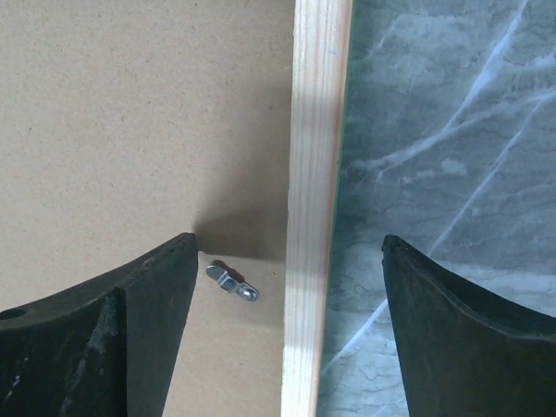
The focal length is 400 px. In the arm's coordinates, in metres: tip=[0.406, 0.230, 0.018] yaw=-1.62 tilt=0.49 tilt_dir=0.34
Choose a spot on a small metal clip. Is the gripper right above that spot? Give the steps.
Small metal clip: pixel (229, 280)
Going straight down, the gripper lands at: (289, 242)
Error right in the picture: about -0.027 m
Error up in the picture: about -0.023 m
Picture right, in the arm's axes = (cos(yaw), sin(yaw)) = (cos(-1.62), sin(-1.62)) = (-0.049, -0.999)
Picture up, in the arm's axes = (-sin(yaw), cos(yaw)) = (0.999, -0.049)
Move = error right * picture right + error up * picture up = -0.027 * (-0.049, -0.999) + (-0.023) * (0.999, -0.049) = (-0.022, 0.028) m
Target = tip + move = (0.406, 0.230) + (-0.022, 0.028) = (0.384, 0.258) m
Distance to move = sqrt((-0.022)^2 + 0.028^2) = 0.036 m
Lined up (within 0.02 m)? 0.036 >= 0.02, so no
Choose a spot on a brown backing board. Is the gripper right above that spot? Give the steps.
Brown backing board: pixel (96, 104)
Going straight down, the gripper lands at: (289, 242)
Error right in the picture: about -0.072 m
Error up in the picture: about 0.048 m
Picture right, in the arm's axes = (cos(yaw), sin(yaw)) = (cos(-1.62), sin(-1.62)) = (-0.049, -0.999)
Picture up, in the arm's axes = (-sin(yaw), cos(yaw)) = (0.999, -0.049)
Move = error right * picture right + error up * picture up = -0.072 * (-0.049, -0.999) + 0.048 * (0.999, -0.049) = (0.051, 0.070) m
Target = tip + move = (0.406, 0.230) + (0.051, 0.070) = (0.457, 0.300) m
Distance to move = sqrt(0.051^2 + 0.070^2) = 0.087 m
Lined up (within 0.02 m)? 0.087 >= 0.02, so no
